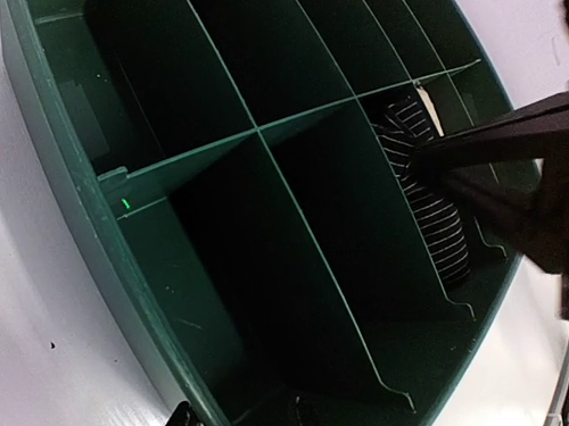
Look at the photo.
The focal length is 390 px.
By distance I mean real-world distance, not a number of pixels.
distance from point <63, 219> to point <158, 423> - 3.7 inches
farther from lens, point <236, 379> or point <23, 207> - Point <236, 379>
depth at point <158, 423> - 5.6 inches
